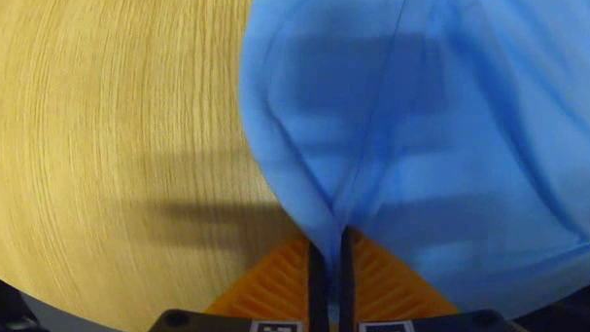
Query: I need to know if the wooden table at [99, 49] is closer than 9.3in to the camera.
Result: yes
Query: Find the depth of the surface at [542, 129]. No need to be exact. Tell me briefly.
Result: Around 5in.
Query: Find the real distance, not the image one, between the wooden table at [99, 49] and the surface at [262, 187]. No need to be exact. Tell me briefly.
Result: approx 6in
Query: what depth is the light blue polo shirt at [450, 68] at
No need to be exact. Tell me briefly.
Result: Estimated at 6in.
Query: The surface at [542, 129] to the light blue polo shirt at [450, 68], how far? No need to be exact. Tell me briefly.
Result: About 3in apart.
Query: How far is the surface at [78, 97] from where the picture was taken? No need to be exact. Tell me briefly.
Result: About 7in from the camera.
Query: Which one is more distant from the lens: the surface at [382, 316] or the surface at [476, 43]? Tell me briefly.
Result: The surface at [476, 43].
